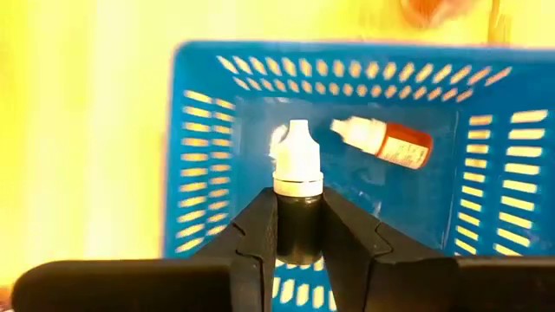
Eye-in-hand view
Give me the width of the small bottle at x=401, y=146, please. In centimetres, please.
1.8 centimetres
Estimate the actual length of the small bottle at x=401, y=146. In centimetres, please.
5.3 centimetres
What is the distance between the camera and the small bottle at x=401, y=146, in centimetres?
14.7 centimetres
